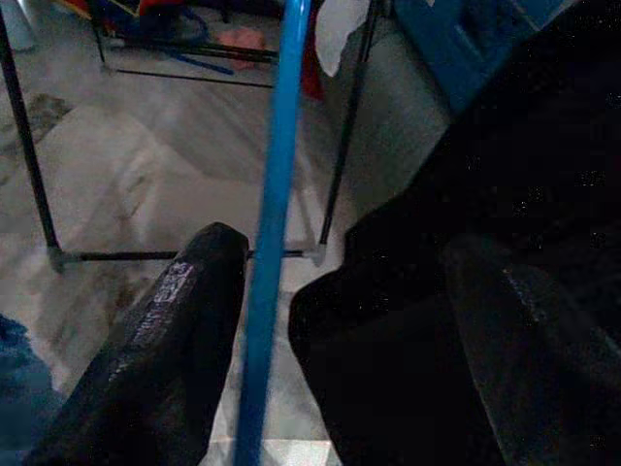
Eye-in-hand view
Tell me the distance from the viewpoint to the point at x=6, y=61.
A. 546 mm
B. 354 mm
A
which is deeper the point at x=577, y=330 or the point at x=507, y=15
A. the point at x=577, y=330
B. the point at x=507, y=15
B
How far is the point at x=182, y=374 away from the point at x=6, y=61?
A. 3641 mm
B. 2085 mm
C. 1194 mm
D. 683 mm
D
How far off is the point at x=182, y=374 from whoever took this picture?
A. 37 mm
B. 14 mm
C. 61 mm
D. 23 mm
C
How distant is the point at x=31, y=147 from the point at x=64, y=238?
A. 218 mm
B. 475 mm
A
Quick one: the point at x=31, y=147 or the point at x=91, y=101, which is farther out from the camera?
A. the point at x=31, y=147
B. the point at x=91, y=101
B
